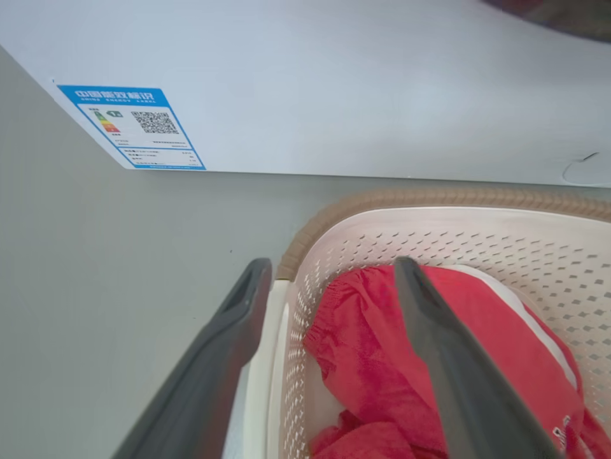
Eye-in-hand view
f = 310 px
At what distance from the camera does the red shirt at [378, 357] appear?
212 millimeters
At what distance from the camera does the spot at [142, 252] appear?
293 millimeters
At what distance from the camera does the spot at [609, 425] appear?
213 millimeters
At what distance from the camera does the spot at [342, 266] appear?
236 millimeters
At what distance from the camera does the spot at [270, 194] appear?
306 millimeters
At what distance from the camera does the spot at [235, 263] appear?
287 millimeters
